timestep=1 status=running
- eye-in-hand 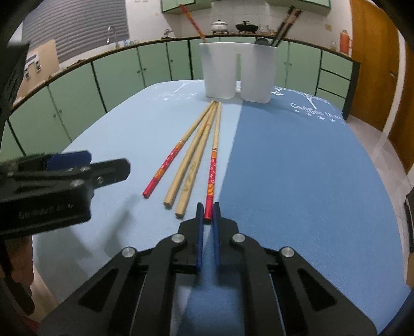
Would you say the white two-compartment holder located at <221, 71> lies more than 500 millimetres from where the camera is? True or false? False.
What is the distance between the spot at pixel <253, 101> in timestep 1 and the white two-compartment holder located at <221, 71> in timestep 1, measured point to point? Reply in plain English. roughly 90 millimetres
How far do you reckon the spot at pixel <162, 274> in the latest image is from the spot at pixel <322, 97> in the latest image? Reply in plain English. My estimate is 1976 millimetres.
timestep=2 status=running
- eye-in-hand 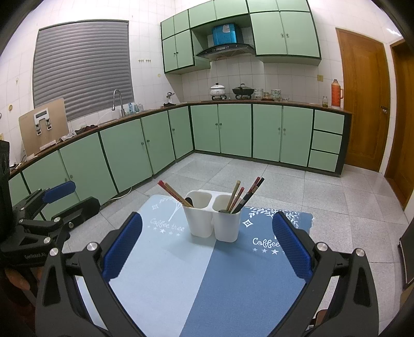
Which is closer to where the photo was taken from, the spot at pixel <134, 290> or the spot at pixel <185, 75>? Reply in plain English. The spot at pixel <134, 290> is in front.
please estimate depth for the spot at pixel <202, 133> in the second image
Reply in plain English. I'd estimate 2277 millimetres.
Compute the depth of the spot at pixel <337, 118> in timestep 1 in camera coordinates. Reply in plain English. Around 251 millimetres.
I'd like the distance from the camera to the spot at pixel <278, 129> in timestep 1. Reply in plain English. About 215 millimetres.
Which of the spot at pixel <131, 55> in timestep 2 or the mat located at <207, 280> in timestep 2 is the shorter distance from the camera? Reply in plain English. The closer one is the mat located at <207, 280> in timestep 2.
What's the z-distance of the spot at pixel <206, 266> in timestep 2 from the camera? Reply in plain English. Somewhere near 349 millimetres.
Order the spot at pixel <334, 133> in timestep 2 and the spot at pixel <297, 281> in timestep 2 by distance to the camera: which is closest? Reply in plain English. The spot at pixel <297, 281> in timestep 2, it seems.
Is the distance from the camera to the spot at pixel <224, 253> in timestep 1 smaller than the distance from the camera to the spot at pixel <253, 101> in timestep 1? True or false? True.
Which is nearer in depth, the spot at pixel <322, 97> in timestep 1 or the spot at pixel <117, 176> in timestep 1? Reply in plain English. the spot at pixel <117, 176> in timestep 1
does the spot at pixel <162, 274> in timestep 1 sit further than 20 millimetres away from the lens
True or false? True.
